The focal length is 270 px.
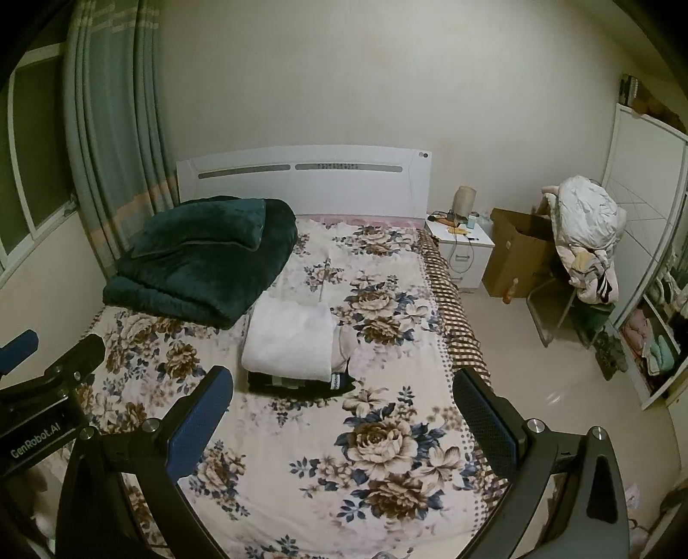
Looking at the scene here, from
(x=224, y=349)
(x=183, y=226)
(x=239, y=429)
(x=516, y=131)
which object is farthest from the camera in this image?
(x=516, y=131)

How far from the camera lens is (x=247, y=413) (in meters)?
0.701

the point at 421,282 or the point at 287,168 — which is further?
the point at 287,168

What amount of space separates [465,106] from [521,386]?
5.982 ft

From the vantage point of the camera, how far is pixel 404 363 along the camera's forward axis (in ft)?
2.787

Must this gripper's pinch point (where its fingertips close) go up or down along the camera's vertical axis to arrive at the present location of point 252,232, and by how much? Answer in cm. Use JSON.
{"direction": "up", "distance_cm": 31.8}

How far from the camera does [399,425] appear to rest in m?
0.683

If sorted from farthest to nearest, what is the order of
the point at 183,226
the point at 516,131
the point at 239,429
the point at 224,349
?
the point at 516,131
the point at 183,226
the point at 224,349
the point at 239,429

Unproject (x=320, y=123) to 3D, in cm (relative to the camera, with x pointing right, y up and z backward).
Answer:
(-12.3, 107.8, -143.7)

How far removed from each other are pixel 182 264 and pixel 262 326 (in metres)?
0.593

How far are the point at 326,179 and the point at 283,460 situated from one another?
1.555 metres

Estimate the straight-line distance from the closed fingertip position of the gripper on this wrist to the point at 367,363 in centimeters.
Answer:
75.8

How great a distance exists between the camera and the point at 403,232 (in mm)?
1554

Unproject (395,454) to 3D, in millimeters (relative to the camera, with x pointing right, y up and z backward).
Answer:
(155, -448, -615)

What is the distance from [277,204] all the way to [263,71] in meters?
0.947

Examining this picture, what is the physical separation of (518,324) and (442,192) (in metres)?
1.115

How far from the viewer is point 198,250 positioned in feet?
3.424

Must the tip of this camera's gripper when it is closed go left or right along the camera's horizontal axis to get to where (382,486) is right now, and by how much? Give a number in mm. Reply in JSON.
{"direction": "right", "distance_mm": 110}

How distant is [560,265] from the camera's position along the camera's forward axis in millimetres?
1425

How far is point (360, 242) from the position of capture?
144.6 cm

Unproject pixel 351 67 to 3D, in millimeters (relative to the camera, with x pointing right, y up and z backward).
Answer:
(75, 1390, -1190)

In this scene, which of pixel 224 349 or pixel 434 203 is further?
pixel 434 203

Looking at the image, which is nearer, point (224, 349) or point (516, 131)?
point (224, 349)

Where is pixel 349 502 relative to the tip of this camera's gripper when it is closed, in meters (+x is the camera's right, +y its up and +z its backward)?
(0.024, -0.495, -0.382)

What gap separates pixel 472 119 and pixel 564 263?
3.660 ft

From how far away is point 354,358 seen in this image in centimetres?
87.0

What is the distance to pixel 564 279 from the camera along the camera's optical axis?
4.476 feet
